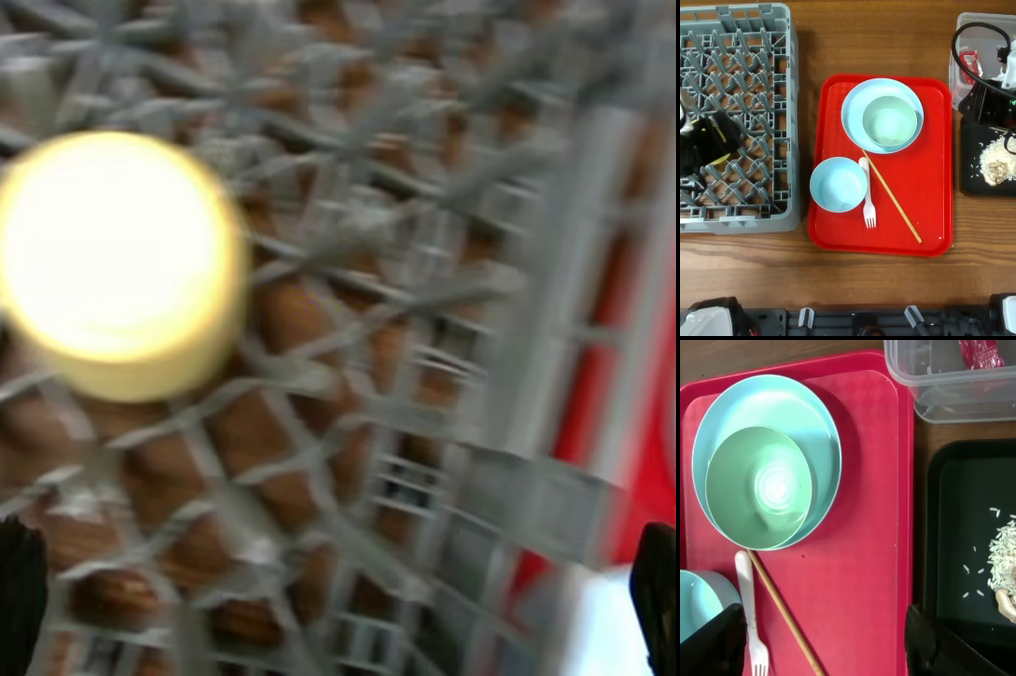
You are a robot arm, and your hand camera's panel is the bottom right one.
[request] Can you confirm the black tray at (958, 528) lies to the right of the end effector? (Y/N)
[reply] Y
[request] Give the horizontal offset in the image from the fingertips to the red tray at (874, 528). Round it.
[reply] For the red tray at (874, 528): 5 cm to the right.
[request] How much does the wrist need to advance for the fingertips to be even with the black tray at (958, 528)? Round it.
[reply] Something like 17 cm.
